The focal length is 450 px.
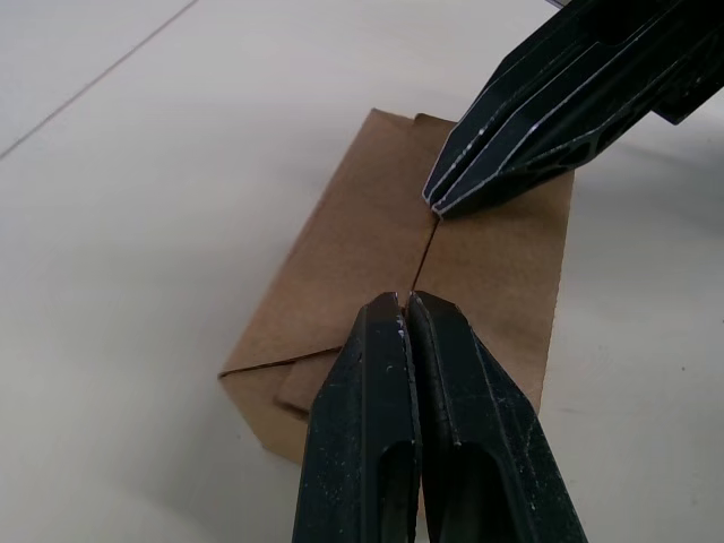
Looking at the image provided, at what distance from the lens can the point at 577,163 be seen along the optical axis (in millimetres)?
105

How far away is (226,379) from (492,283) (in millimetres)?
65

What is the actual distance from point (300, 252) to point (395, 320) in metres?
0.046

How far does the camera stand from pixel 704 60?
0.097 meters

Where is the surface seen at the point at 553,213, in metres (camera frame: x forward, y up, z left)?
(0.119, 0.015, -0.051)

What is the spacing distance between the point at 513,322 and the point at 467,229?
27mm

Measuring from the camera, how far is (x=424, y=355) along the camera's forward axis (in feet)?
0.232

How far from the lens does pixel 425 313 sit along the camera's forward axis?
78mm

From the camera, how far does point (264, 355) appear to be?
0.313 feet

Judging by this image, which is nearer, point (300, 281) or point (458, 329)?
point (458, 329)

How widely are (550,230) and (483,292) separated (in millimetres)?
27

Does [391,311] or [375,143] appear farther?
[375,143]

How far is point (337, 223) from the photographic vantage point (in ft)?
0.392

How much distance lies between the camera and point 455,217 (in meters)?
0.117

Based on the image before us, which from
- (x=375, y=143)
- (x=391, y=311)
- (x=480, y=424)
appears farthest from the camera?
(x=375, y=143)

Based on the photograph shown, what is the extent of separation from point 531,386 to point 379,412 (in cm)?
4.9

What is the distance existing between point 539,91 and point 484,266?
0.137 feet

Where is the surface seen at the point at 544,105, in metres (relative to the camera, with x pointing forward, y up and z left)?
(0.097, 0.036, -0.040)

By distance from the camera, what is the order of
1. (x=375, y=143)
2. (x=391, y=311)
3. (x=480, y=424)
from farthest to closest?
(x=375, y=143) → (x=391, y=311) → (x=480, y=424)

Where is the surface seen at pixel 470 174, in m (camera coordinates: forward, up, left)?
(0.108, 0.023, -0.026)

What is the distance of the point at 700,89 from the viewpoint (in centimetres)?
10.3

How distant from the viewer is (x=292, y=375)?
0.092 metres

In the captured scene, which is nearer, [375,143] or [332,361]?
[332,361]
